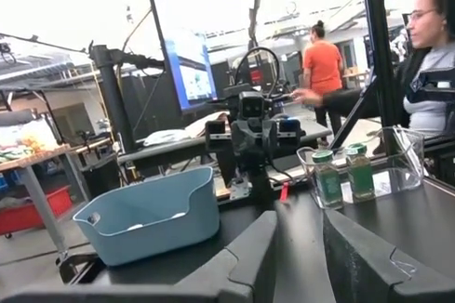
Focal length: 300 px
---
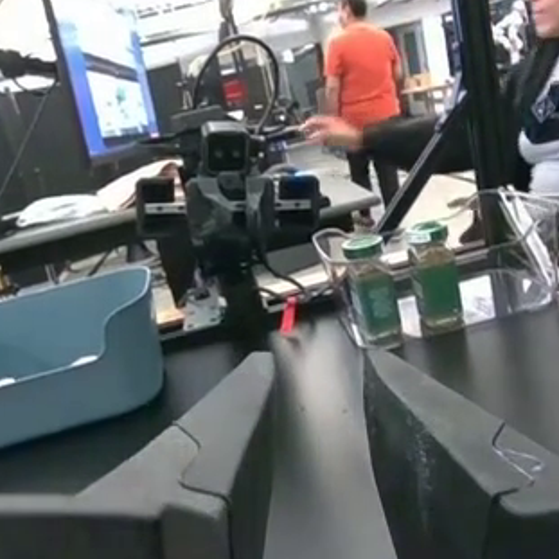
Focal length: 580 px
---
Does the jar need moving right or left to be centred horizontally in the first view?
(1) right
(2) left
2
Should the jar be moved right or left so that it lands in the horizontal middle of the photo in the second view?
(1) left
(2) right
1
